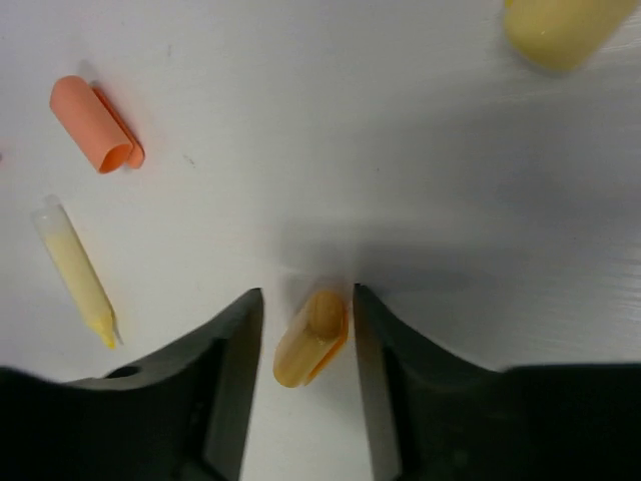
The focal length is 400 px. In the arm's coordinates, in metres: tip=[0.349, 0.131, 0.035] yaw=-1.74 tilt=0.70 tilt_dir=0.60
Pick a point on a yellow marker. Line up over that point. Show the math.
Yellow marker: pixel (52, 222)
Where the gripper would land: (323, 282)
Offset right in the image: about -0.192 m
Offset up in the image: about -0.004 m
Image right, in the arm's axes = (cos(yaw), sin(yaw)) = (cos(-1.74), sin(-1.74)) = (-0.168, -0.986)
Image up, in the arm's axes = (-sin(yaw), cos(yaw)) = (0.986, -0.168)
Move = offset right * image right + offset up * image up = -0.192 * (-0.168, -0.986) + (-0.004) * (0.986, -0.168) = (0.028, 0.190) m
Goal = tip + move = (0.349, 0.131) + (0.028, 0.190) = (0.377, 0.321) m
Distance to move = sqrt(0.028^2 + 0.190^2) = 0.192 m
Lined up already (within 0.02 m)? 0.192 >= 0.02, so no
